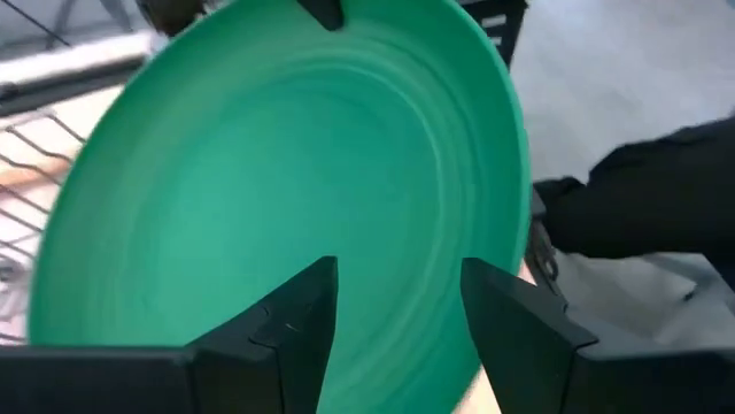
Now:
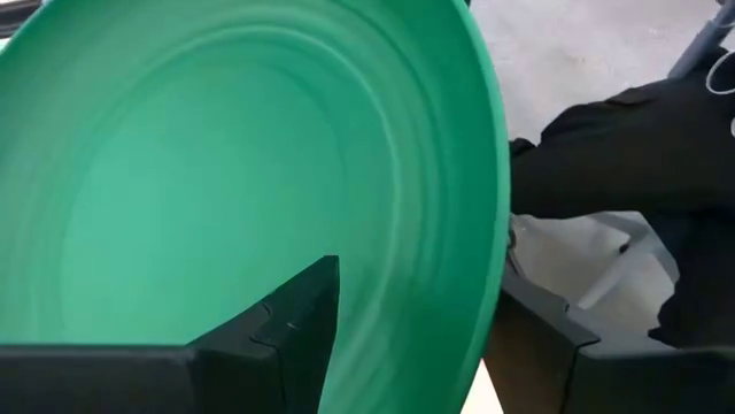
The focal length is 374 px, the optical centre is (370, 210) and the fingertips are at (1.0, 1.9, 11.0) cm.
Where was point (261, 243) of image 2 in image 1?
[320, 244]
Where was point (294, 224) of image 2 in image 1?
[348, 229]
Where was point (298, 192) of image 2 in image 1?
[351, 203]
